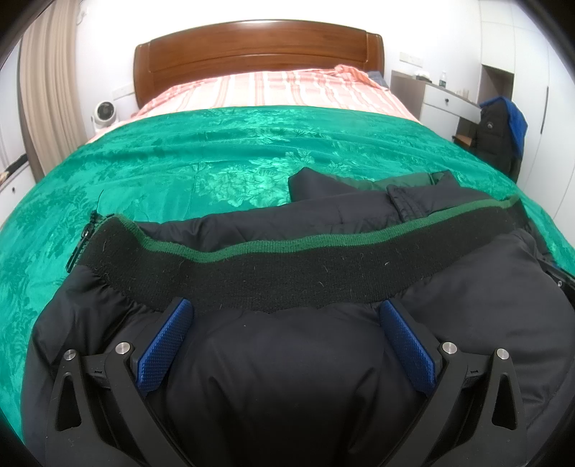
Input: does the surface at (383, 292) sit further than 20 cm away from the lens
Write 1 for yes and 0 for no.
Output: 0
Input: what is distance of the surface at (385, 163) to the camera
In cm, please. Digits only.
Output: 33.9
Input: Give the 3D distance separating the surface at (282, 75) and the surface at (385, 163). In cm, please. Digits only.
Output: 107.8
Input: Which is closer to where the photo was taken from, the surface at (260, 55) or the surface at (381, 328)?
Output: surface at (381, 328)
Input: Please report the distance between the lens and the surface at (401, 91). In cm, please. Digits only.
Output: 118.9
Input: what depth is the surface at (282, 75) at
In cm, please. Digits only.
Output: 102.2
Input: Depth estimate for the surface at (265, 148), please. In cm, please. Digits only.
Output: 33.2
